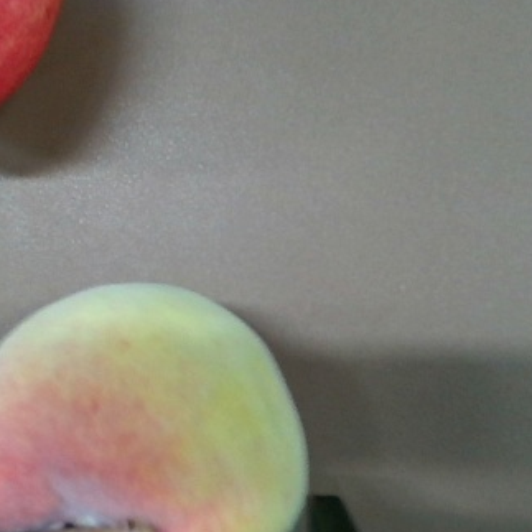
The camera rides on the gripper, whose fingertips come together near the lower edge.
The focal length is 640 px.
Vertical TCP aim correction toward the peach at (132,406) (wrist cam): Up
